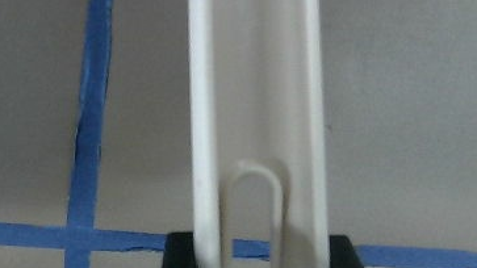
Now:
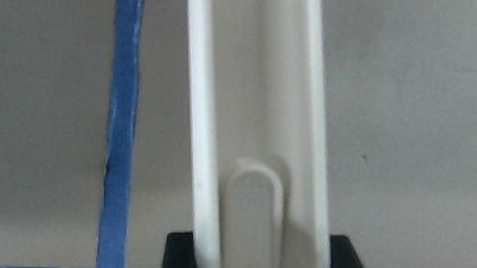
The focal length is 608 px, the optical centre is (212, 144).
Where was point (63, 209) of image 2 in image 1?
[35, 167]
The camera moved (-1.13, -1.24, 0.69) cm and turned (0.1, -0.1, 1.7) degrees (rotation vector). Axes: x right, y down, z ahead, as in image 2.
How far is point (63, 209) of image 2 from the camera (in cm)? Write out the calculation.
Match in image 1: (35, 167)
Lens distortion: small
Corrected for the turn = (35, 167) rotated by (-0.1, 0.1, -1.7) degrees = (37, 173)
Disparity in y = 173 - 209 = -36 px
Pixels from centre = 173 - 144 = 29 px
Depth = (focal length * move down - pixels from centre * move ahead) / disparity = (608 * (-1.24) - 29 * 0.69) / (-36) = (-753.92 - 20.01) / (-36) = -773.93 / (-36) = 21.5 cm
